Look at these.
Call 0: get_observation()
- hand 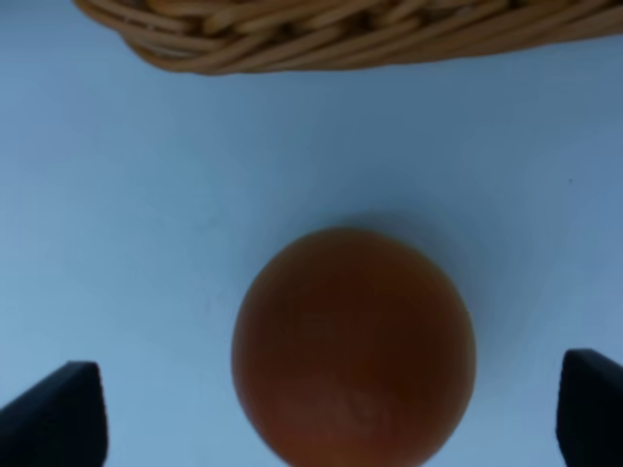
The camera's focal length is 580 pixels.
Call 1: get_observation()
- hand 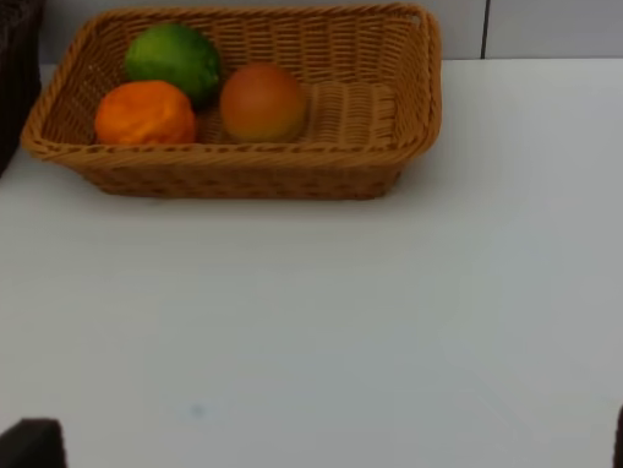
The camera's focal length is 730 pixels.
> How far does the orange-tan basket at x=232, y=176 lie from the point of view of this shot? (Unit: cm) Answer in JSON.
{"result_cm": 53.1}
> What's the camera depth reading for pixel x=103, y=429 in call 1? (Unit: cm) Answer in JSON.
{"result_cm": 43.3}
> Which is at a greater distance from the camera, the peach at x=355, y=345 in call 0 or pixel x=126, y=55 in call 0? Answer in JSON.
{"result": "pixel x=126, y=55 in call 0"}
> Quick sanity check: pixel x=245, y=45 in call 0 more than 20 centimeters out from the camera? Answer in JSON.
{"result": false}
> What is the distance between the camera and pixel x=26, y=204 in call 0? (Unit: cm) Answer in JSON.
{"result_cm": 19.0}
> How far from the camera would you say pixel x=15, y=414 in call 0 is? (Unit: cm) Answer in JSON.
{"result_cm": 9.5}
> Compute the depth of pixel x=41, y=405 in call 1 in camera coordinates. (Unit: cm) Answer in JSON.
{"result_cm": 45.0}
